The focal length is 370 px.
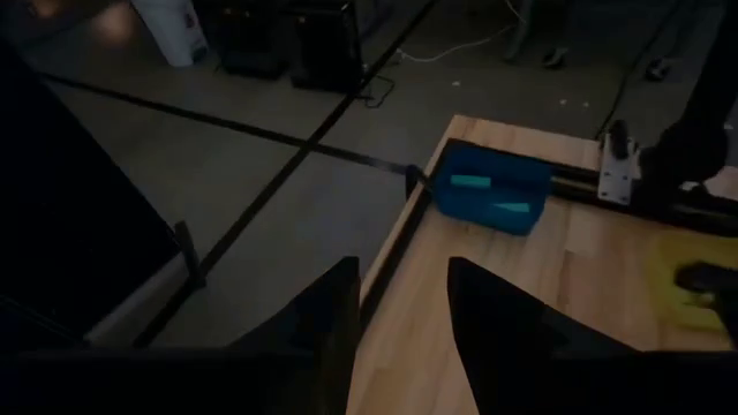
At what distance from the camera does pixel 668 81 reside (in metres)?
2.218

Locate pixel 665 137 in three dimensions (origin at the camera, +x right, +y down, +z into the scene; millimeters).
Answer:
(448, -112, 562)

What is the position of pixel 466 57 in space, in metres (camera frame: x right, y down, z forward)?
(0.679, -1.101, 2.658)

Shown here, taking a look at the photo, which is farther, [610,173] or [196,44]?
[196,44]

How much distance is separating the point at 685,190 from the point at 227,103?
8.410 feet

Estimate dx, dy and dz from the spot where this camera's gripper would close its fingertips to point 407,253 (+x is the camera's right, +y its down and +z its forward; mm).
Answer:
(52, 54, 536)

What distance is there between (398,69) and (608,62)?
1376 millimetres

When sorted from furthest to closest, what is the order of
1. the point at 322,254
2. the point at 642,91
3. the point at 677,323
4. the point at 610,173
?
the point at 642,91 → the point at 322,254 → the point at 610,173 → the point at 677,323

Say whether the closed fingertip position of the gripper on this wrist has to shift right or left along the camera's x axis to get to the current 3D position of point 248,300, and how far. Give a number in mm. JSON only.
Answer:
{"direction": "left", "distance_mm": 525}

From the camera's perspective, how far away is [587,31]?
2689 millimetres

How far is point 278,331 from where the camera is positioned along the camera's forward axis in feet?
0.210

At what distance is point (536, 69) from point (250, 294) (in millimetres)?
2241

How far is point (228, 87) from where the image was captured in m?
2.711

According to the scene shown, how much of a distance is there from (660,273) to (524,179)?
0.248 meters

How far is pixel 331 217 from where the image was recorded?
1.808 metres

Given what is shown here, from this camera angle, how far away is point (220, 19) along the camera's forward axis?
2504mm

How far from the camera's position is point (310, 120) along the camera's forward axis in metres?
2.343

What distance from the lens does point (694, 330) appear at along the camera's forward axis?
514 mm

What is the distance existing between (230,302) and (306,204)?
0.587m

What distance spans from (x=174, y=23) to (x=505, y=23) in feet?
8.254

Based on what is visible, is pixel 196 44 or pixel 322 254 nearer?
pixel 322 254

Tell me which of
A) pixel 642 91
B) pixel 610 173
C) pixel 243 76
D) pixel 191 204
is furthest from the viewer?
pixel 243 76

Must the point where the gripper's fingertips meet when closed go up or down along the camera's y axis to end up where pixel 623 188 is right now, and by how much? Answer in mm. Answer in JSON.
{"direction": "up", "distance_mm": 59}

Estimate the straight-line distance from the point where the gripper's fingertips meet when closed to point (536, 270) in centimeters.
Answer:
55.8

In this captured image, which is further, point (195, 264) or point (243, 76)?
point (243, 76)

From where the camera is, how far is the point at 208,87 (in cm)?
274.2

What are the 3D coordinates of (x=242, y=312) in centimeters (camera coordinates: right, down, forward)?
(-52.6, 41.7, 152.2)
